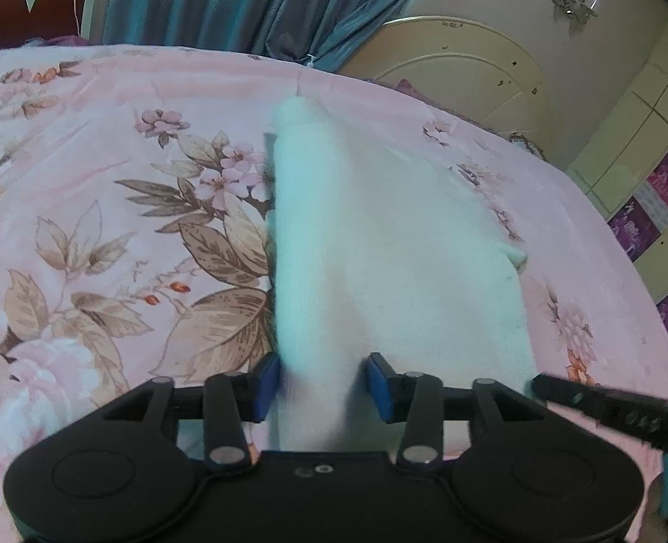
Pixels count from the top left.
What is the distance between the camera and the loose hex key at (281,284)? not in the image
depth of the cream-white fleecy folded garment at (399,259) 19 cm
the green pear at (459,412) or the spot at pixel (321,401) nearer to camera can't see any green pear
